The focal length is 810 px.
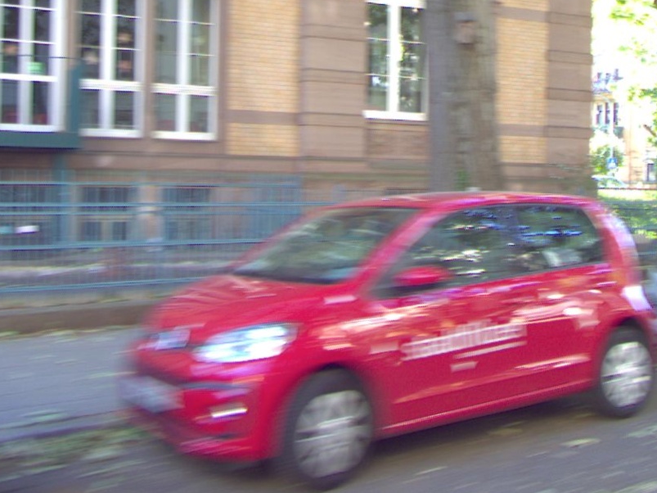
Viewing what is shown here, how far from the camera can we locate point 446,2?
9913mm

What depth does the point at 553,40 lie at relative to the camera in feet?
53.6

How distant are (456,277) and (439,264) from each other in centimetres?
21

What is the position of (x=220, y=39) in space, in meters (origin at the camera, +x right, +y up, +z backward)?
(-1.84, 3.39, -13.43)

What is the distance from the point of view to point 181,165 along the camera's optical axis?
1322cm

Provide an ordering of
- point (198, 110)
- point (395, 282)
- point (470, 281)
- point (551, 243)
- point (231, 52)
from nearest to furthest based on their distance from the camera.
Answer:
1. point (395, 282)
2. point (470, 281)
3. point (551, 243)
4. point (231, 52)
5. point (198, 110)

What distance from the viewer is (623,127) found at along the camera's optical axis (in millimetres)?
57635

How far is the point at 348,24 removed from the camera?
14040 millimetres

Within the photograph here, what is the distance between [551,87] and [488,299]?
12.7 meters

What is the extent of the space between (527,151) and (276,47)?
5.73 metres

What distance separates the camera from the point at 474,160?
10477mm

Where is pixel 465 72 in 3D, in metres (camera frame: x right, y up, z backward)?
(1.74, 2.13, -10.17)

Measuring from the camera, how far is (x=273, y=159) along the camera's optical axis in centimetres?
1388

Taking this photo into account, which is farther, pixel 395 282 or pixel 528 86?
pixel 528 86

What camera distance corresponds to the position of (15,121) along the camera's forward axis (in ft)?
40.5

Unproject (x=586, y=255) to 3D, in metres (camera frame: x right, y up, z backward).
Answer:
(1.67, -0.05, -5.38)

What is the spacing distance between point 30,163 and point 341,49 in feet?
18.4

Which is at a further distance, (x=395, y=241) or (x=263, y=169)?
(x=263, y=169)

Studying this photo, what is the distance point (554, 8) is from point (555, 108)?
196cm

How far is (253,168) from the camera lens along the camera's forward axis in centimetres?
1359

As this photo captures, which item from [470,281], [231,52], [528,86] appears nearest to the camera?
[470,281]

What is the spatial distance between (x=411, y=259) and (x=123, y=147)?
9.33 m

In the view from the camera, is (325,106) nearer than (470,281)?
No
